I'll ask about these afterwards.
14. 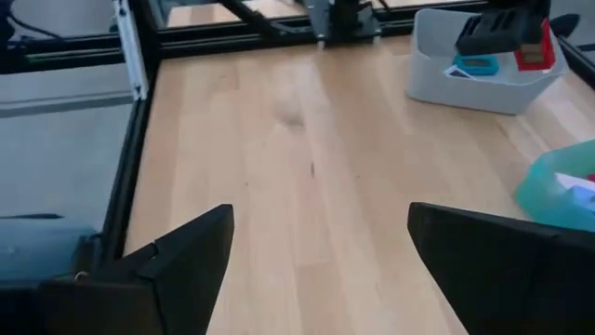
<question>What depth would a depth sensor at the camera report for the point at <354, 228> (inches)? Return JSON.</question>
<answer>{"answer_in": 14}</answer>
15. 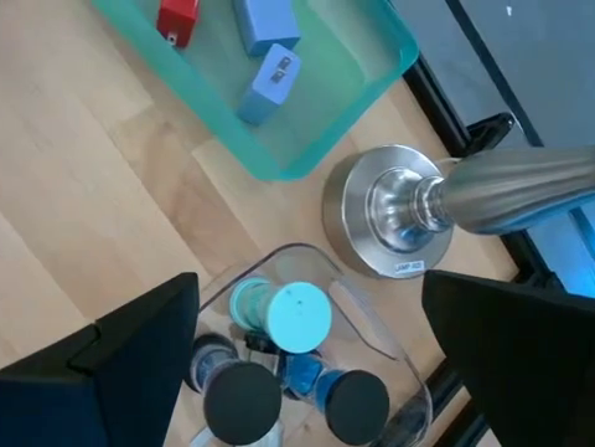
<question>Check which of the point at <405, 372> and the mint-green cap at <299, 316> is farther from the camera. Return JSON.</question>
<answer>{"answer": "point at <405, 372>"}</answer>
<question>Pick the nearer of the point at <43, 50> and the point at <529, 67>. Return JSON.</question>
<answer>{"answer": "point at <43, 50>"}</answer>
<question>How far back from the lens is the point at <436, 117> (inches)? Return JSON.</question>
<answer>{"answer_in": 17}</answer>
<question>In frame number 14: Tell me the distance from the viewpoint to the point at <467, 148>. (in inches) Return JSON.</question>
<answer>{"answer_in": 17}</answer>
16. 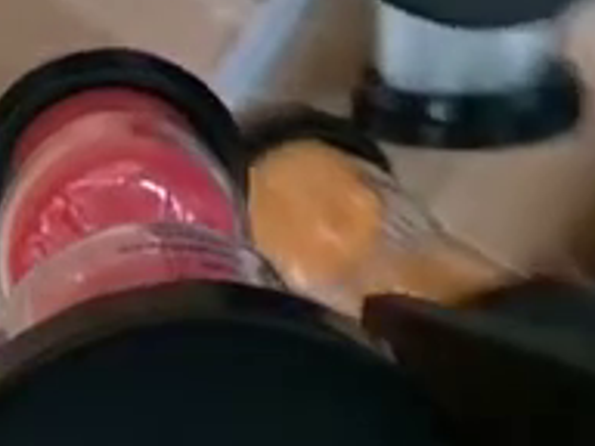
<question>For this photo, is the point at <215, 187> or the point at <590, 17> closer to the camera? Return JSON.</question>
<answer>{"answer": "point at <215, 187>"}</answer>
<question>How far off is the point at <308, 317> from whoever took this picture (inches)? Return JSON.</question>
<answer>{"answer_in": 3}</answer>
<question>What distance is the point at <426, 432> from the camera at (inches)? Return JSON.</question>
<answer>{"answer_in": 3}</answer>
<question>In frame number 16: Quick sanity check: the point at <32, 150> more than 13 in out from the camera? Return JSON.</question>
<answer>{"answer": false}</answer>
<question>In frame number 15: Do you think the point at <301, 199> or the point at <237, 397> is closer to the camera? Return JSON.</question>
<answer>{"answer": "point at <237, 397>"}</answer>
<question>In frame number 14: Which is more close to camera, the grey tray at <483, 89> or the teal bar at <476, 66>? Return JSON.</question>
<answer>{"answer": "grey tray"}</answer>
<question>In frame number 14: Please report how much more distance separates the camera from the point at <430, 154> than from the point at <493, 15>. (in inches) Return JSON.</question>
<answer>{"answer_in": 5}</answer>
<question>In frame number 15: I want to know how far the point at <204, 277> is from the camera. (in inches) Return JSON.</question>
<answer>{"answer_in": 13}</answer>
